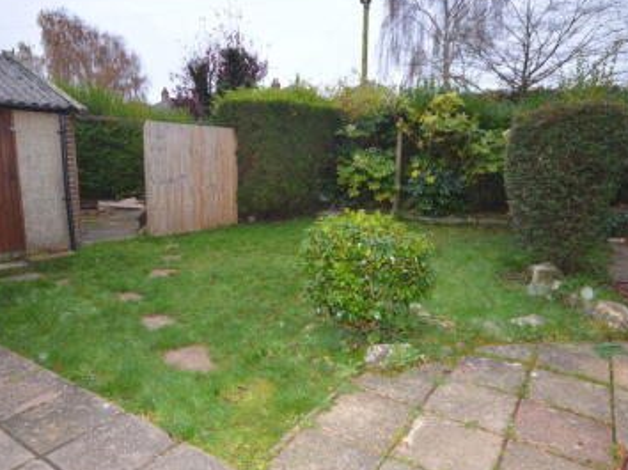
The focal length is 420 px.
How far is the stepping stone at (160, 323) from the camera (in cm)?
333.0
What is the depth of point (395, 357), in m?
2.626
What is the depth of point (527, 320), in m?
3.248
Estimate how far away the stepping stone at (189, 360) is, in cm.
267.9
